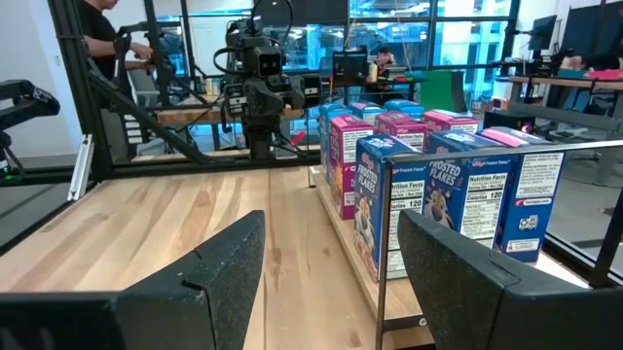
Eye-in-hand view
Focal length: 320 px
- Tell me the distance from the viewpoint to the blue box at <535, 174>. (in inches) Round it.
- approx. 11 inches
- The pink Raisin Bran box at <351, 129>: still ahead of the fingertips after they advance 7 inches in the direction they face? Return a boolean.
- true
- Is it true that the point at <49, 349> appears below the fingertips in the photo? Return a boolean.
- true
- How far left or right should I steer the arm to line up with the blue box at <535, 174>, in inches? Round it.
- right by 7 inches
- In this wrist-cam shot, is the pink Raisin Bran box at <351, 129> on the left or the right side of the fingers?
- right
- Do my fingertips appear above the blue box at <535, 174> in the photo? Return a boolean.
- false
